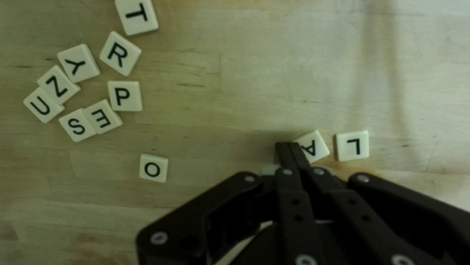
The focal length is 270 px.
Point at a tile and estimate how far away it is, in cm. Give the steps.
Pixel: (315, 147)
Opposite edges: (304, 134), (318, 159)
Size in pixels = √((318 − 304)² + (159 − 134)²) = 29 px
Real size ≈ 1.9 cm
Depth = focal length × real size ÷ size in pixels = 270 × 1.9 ÷ 29 = 17.7 cm
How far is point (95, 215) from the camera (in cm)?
21.3
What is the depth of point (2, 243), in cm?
23.4
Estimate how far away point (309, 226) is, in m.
0.08
